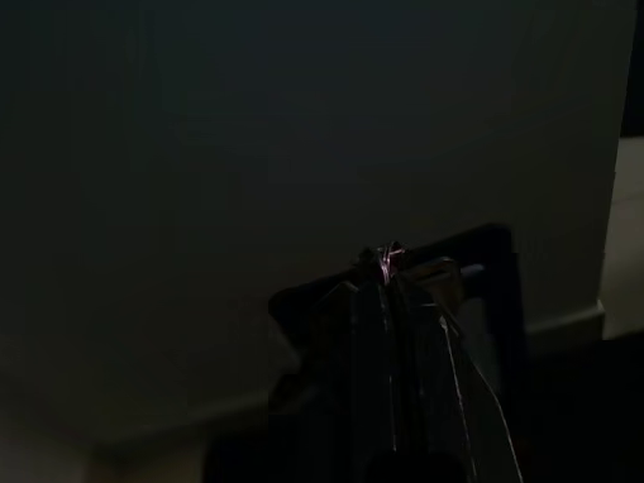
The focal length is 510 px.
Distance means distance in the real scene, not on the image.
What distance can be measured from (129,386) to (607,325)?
81.3 centimetres

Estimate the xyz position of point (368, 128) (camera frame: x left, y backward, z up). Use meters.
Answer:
(-0.046, -0.496, 0.110)

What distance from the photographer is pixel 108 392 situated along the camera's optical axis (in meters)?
0.817

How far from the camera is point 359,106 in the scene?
0.477 m

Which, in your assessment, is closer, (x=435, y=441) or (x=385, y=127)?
(x=435, y=441)

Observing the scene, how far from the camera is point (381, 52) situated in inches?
17.24

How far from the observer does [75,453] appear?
909 mm

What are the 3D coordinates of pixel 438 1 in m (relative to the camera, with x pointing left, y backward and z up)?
(-0.095, -0.409, 0.196)

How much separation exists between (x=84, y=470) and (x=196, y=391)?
0.936ft

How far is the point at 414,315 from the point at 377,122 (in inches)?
16.91

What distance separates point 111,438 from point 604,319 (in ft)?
2.801

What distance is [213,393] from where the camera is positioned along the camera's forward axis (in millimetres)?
836

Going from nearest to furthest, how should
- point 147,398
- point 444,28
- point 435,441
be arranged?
point 435,441, point 444,28, point 147,398

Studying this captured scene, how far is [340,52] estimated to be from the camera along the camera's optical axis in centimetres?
43.7

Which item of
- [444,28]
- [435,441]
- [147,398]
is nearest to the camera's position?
[435,441]

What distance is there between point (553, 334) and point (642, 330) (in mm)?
179

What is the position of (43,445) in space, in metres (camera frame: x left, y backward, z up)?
(0.457, -0.869, -0.336)

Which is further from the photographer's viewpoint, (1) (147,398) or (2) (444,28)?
(1) (147,398)

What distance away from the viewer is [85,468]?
0.923 metres

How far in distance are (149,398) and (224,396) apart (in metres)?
0.117

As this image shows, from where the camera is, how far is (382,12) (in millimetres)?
413

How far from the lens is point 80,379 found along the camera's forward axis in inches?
31.29
